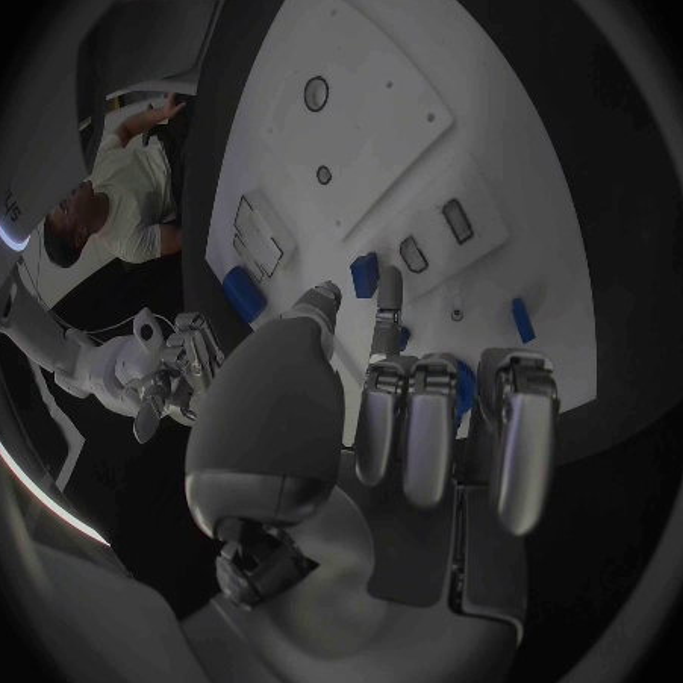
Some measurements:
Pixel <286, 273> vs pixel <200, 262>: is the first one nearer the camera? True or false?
true
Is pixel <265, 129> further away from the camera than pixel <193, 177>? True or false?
false
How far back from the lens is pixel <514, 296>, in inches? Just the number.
4.6
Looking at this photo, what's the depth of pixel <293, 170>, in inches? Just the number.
5.8
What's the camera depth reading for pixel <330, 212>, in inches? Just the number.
6.0
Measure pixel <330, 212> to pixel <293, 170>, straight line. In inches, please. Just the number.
1.8
